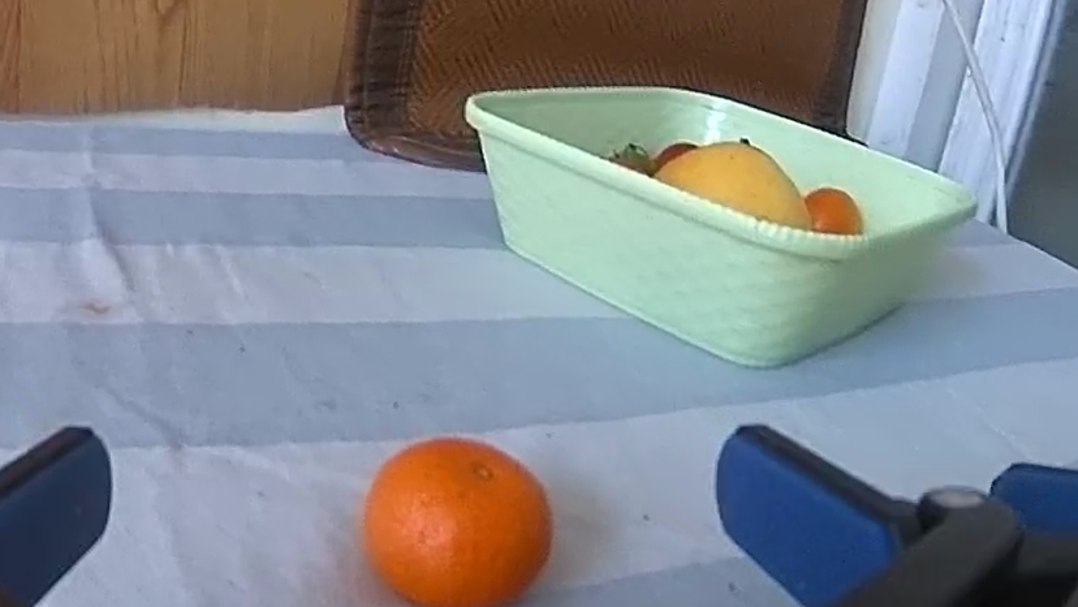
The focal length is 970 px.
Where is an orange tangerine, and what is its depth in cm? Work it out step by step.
Position in the image: (458, 529)
Endpoints: (359, 526), (552, 526)
Span in the image = 552 - 359 = 193 px
Physical span ≈ 3.8 cm
Depth = focal length × physical span / span in the image = 970 × 3.8 / 193 = 19.1 cm
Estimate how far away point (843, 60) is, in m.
0.669
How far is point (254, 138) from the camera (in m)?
0.498
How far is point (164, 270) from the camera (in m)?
0.316
